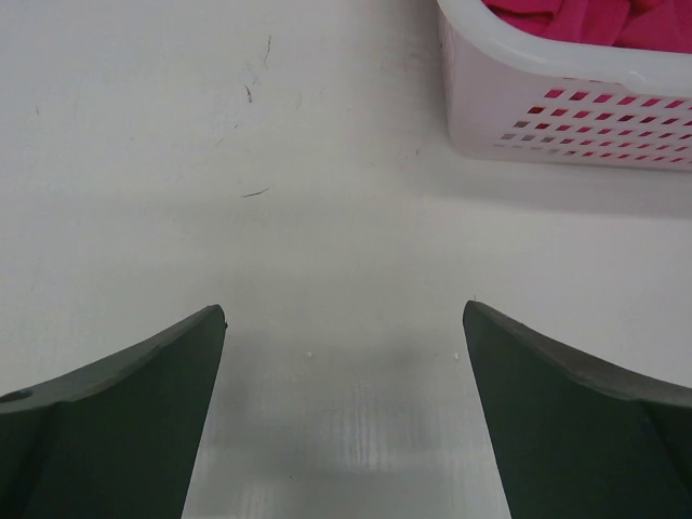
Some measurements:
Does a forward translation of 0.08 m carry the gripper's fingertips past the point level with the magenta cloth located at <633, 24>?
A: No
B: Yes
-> A
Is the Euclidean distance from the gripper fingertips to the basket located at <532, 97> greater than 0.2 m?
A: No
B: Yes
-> A
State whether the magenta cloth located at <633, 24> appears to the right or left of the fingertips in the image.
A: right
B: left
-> A
